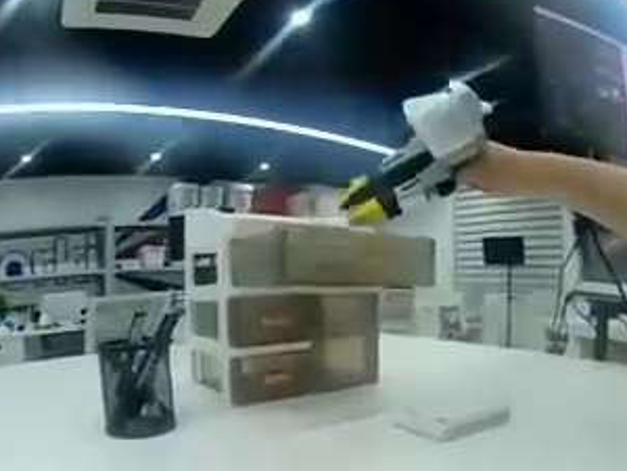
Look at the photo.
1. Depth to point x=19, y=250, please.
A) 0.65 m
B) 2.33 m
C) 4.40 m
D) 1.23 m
C) 4.40 m
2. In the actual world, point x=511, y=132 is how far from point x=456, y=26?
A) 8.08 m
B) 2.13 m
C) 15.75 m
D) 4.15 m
B) 2.13 m
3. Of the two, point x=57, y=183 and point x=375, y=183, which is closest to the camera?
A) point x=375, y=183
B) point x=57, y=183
A) point x=375, y=183
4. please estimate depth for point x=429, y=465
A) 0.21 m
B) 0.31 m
B) 0.31 m
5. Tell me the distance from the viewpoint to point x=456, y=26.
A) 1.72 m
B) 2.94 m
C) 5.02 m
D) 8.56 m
B) 2.94 m
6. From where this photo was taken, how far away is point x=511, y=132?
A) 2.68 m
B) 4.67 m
B) 4.67 m
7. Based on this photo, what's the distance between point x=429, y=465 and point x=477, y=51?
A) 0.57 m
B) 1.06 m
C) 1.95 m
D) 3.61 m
D) 3.61 m
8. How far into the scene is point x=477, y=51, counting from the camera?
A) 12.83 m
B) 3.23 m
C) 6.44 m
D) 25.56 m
B) 3.23 m
